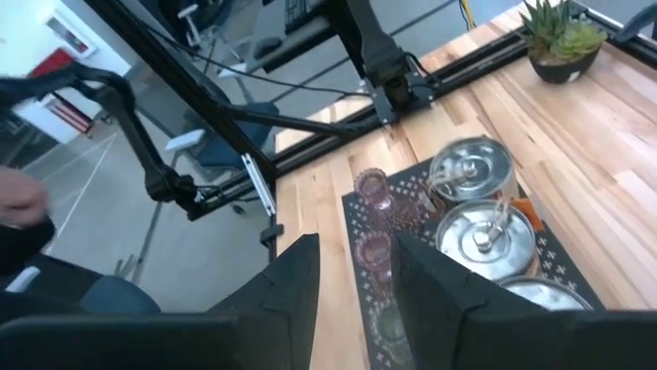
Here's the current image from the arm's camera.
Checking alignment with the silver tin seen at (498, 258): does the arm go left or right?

right

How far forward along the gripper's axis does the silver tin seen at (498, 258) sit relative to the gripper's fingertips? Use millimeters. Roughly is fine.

approximately 130 mm

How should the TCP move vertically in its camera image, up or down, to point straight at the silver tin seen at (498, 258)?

down

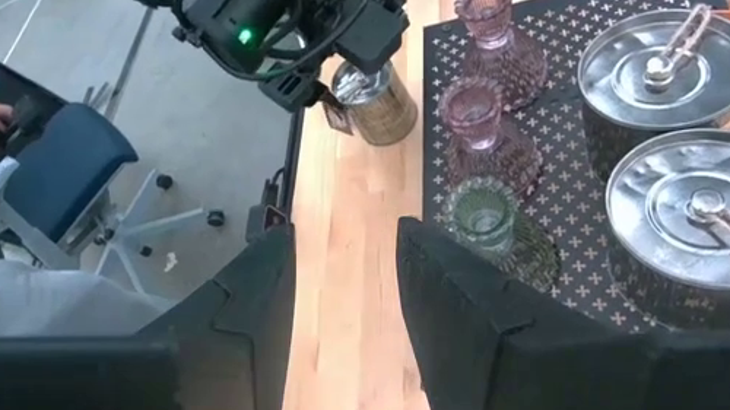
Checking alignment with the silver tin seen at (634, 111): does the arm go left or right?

right

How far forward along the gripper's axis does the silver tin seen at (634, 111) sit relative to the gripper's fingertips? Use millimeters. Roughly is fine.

approximately 142 mm

